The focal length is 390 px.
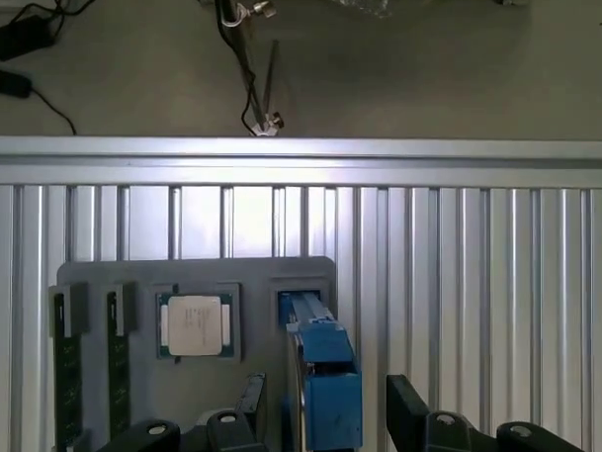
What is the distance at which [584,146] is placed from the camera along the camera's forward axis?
306 mm

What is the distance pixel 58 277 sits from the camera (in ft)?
0.920

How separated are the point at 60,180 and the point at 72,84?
1057 mm

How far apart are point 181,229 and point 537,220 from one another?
275mm

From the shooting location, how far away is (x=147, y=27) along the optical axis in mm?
1162

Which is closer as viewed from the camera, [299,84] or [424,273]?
[424,273]

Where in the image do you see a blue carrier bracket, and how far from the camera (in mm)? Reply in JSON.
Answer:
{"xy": [321, 378], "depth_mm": 133}

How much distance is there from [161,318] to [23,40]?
4.120 ft

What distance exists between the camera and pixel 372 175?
0.299 metres

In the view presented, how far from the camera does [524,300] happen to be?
299 mm

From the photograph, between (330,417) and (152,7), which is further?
(152,7)

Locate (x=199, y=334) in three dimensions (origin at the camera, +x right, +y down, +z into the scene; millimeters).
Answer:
(-71, 76, 268)

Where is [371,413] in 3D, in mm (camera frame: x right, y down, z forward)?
(53, 142, 292)

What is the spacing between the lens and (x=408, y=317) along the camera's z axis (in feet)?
0.969

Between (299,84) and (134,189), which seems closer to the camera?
(134,189)

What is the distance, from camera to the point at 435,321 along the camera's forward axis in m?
0.296

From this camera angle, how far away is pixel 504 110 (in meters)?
1.200

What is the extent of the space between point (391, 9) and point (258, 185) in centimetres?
100.7
